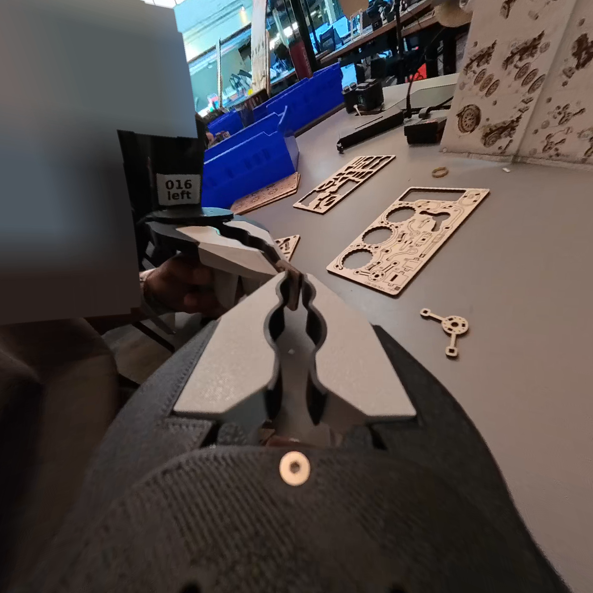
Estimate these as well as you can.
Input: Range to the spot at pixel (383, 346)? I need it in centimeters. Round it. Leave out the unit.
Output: 8
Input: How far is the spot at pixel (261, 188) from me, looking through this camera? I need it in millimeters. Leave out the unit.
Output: 567
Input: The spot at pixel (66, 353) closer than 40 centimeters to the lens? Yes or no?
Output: yes
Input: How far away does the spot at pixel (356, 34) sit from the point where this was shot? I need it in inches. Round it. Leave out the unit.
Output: 87
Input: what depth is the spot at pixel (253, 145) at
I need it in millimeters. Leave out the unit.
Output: 502
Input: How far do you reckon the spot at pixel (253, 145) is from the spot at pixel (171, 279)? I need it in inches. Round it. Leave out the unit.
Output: 15
